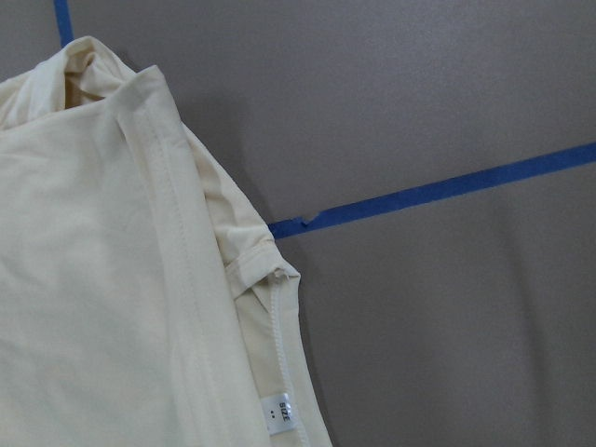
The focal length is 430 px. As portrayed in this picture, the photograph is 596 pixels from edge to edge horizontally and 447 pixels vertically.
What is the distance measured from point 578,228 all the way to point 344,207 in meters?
0.12

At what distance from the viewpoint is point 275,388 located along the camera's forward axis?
236 millimetres

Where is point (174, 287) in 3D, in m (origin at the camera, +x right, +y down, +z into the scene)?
(-0.069, 0.036, 0.238)

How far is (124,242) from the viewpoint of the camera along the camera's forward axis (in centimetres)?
25.1

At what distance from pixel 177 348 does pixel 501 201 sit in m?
0.19

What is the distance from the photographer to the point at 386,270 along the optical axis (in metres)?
0.24

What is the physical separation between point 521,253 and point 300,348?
0.421 feet

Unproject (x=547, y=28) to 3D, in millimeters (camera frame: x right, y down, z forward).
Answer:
(132, -104, 229)

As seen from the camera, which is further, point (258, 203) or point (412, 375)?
point (258, 203)

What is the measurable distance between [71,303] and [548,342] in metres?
0.27

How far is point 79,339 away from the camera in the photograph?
0.834 feet

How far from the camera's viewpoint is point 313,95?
0.25 metres

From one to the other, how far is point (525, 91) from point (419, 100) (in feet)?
0.18

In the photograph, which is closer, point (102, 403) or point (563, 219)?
point (563, 219)

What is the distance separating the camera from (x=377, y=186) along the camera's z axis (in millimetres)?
242

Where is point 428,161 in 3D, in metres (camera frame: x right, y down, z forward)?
(0.071, -0.033, 0.237)

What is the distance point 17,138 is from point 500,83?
0.929ft

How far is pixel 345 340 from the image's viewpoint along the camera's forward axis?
24.1cm

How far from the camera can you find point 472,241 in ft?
0.76

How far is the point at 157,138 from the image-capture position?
24.3 cm
